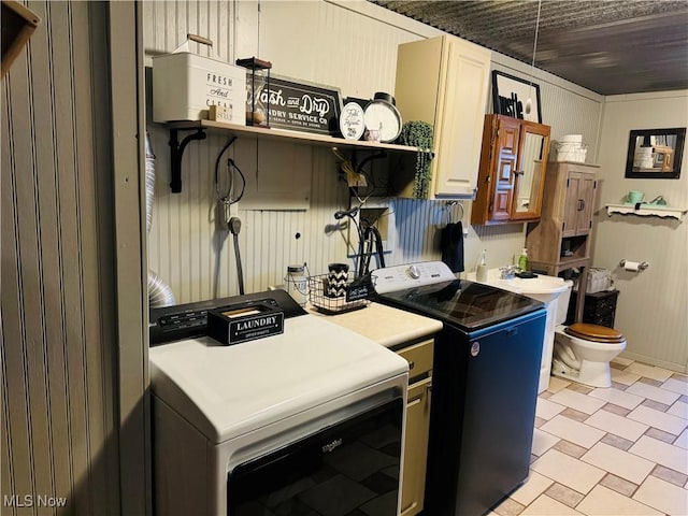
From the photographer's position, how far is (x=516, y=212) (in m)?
3.52

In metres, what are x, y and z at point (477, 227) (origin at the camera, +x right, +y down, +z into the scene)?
(0.97, -0.22, 3.49)

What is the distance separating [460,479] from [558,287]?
1871mm

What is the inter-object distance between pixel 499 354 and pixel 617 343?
2.11 metres

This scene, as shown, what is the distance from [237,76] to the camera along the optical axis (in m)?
1.73

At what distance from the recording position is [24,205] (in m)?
1.05

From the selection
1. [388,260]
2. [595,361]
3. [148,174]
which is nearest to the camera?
[148,174]

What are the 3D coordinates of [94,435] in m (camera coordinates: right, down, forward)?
(-0.64, 0.46, 1.23)

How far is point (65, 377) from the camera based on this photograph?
1.16 metres

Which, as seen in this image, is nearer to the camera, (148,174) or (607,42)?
(148,174)

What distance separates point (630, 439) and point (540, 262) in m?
1.45

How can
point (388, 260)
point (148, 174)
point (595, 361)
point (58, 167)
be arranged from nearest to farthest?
point (58, 167) < point (148, 174) < point (388, 260) < point (595, 361)

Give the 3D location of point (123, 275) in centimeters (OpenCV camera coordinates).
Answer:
(-55, 4, 121)

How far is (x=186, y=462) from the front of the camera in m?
1.22

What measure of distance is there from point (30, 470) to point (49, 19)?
1.02 m

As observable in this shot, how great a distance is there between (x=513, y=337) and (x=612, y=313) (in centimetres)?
299

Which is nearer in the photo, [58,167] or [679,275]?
[58,167]

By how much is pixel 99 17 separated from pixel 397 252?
79.8 inches

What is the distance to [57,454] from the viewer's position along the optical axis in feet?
3.84

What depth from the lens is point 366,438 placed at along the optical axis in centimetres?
147

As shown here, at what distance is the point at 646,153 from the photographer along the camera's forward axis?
14.8 feet

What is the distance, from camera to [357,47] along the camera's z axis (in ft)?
7.91

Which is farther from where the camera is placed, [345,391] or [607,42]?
[607,42]
